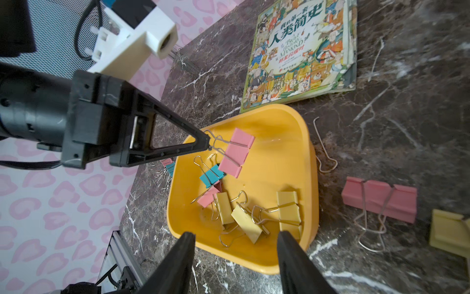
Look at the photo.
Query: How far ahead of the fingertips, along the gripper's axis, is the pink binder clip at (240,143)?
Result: 10.8 centimetres more.
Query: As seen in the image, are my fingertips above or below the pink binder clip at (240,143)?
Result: The fingertips appear below the pink binder clip at (240,143) in the image.
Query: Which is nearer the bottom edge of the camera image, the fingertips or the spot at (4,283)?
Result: The spot at (4,283) is closer to the bottom edge than the fingertips.
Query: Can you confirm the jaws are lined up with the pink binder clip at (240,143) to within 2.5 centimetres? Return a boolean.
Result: True
